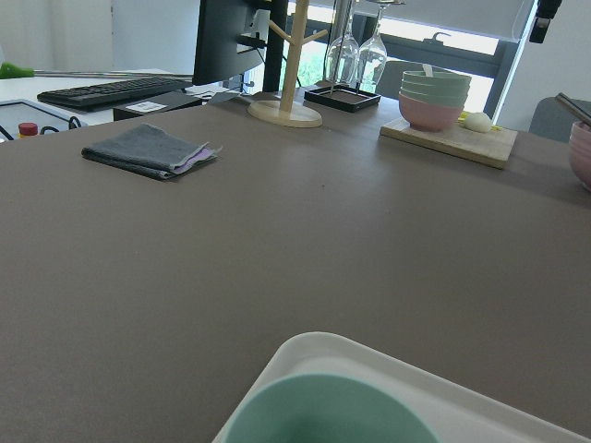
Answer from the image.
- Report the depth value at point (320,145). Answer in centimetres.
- approximately 72.3 cm
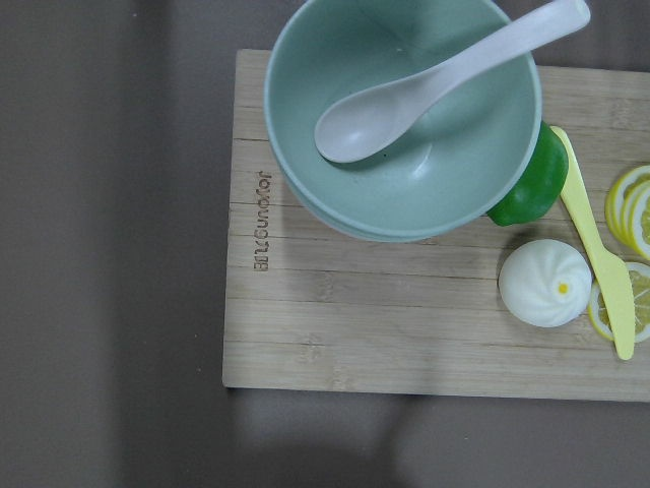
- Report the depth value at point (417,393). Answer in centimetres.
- approximately 33.8 cm
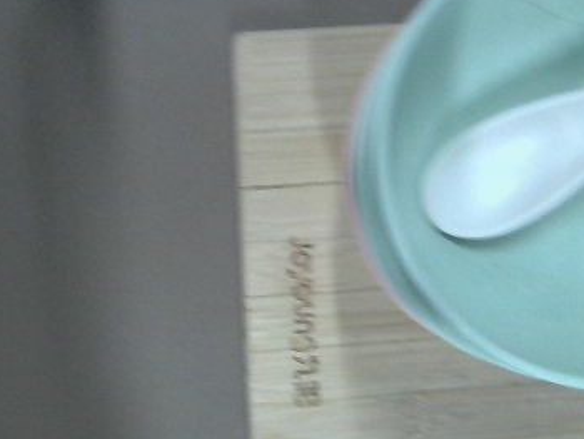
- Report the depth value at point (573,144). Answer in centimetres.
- approximately 25.3 cm
